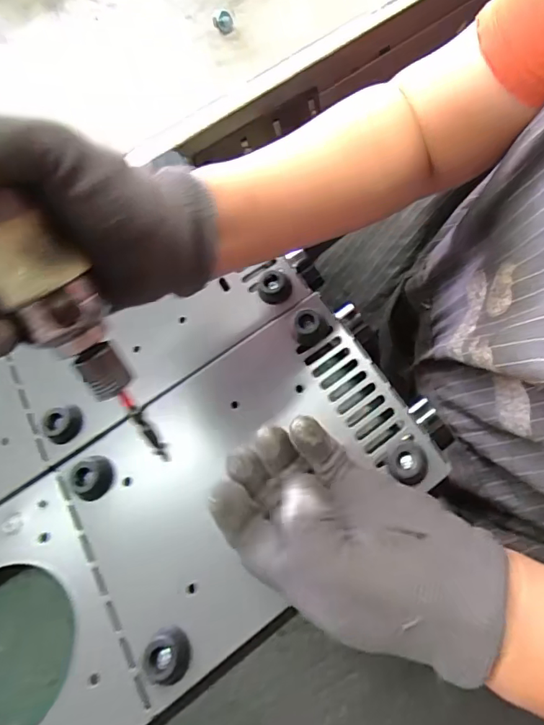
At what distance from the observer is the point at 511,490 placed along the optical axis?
37.2 centimetres

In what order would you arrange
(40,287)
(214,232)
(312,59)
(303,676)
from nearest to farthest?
(40,287), (214,232), (303,676), (312,59)

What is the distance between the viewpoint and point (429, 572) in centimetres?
22.1

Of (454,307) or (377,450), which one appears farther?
(454,307)

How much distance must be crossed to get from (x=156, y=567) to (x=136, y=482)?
51mm

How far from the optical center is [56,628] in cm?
35.1

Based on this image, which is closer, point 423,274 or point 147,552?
point 147,552

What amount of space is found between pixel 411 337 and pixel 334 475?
9.52 inches

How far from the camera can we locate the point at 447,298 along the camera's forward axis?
404 mm

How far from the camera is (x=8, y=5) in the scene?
0.561m

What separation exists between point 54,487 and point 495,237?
1.100 ft

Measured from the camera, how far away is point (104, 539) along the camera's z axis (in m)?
0.343

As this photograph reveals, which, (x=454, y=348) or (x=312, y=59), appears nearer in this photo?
(x=454, y=348)

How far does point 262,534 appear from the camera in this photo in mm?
285

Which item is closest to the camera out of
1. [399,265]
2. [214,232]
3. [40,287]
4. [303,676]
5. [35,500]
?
[40,287]

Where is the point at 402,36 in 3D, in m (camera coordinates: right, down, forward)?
(0.140, -0.353, 0.455)

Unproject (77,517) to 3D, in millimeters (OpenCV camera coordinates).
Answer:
(-115, 89, 350)

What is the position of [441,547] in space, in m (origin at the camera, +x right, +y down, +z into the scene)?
(0.079, 0.081, 0.232)

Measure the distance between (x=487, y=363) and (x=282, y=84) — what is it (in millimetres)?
332

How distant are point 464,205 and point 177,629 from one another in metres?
0.379

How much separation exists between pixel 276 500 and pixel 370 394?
0.282ft

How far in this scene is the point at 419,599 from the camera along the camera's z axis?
21.2 cm

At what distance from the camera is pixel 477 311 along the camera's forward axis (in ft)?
1.096
